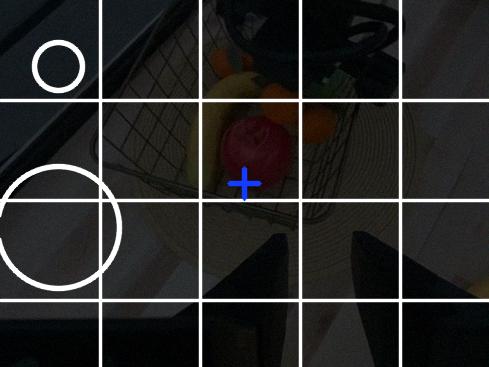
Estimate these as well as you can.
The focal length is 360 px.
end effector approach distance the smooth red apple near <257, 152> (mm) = 265
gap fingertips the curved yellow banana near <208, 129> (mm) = 333
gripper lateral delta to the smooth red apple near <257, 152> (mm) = 40 left
